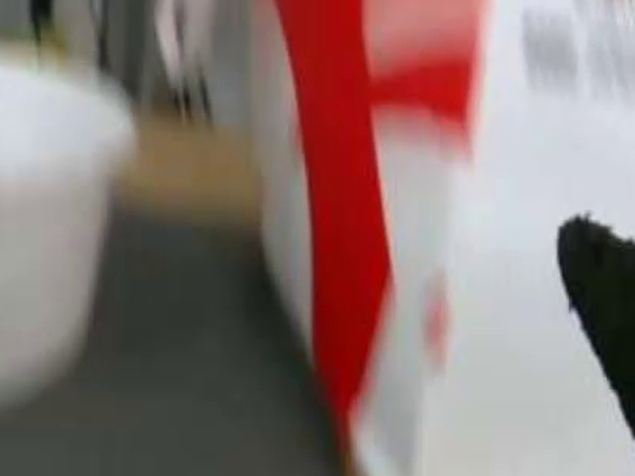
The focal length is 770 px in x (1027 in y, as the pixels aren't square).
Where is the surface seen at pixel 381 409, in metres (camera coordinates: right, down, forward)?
(0.024, 0.052, 0.318)

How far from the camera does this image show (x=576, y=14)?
0.904 ft

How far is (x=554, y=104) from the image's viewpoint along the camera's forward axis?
0.280m

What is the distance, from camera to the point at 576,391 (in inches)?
12.14

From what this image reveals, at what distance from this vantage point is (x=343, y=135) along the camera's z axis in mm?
316

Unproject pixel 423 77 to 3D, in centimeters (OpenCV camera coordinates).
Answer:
(3.6, -4.3, 28.0)

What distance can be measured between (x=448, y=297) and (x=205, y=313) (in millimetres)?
228

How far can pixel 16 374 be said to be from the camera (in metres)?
0.349

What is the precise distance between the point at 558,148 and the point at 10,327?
9.27 inches

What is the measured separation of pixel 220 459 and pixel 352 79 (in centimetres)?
15.2

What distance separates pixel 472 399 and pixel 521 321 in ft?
0.092

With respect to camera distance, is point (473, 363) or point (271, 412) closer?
point (473, 363)

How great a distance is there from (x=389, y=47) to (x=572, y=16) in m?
0.061

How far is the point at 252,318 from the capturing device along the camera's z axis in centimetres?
48.6

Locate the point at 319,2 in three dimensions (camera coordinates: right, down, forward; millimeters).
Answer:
(0, -71, 310)

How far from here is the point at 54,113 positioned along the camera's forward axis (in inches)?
17.49

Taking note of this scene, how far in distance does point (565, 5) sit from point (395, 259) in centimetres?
8.9

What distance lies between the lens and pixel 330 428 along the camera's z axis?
401 millimetres

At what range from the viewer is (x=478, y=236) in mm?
283
